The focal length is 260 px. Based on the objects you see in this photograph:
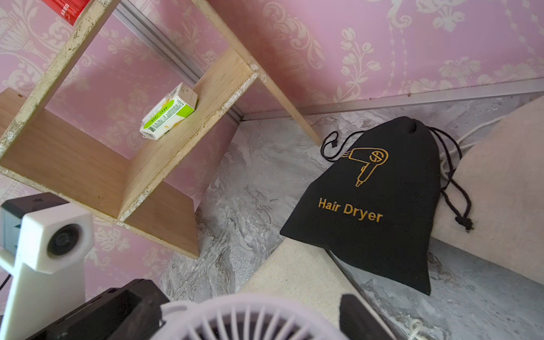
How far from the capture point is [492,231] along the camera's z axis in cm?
28.3

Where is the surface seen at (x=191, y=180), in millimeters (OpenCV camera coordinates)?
(-250, 29, 784)

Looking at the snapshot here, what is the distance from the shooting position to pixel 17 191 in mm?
506

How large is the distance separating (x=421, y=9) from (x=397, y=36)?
4.9cm

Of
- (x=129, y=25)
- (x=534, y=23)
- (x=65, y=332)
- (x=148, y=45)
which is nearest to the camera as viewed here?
(x=65, y=332)

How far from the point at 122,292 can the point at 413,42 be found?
481 millimetres

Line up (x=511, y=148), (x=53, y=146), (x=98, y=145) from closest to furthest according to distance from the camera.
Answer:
1. (x=511, y=148)
2. (x=53, y=146)
3. (x=98, y=145)

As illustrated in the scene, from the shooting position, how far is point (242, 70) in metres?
0.450

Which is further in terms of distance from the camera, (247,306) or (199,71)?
(199,71)

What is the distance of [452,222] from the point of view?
311mm

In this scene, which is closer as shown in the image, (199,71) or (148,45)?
(148,45)

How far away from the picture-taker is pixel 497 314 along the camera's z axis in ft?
0.965

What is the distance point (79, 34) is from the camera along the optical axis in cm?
31.4

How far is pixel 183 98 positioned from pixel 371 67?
353 mm

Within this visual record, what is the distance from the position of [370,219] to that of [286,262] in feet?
0.588

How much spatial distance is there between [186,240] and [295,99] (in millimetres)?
428

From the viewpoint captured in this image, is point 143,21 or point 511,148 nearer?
point 511,148

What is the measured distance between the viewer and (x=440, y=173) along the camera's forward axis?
1.140ft

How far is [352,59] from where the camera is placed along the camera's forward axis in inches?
19.36

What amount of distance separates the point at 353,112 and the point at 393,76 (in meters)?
0.094

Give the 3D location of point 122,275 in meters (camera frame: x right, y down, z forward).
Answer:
(-0.406, 0.268, 0.675)

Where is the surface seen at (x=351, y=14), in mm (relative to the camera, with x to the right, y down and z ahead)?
(122, -226, 412)

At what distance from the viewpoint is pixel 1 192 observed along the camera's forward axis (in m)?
0.488
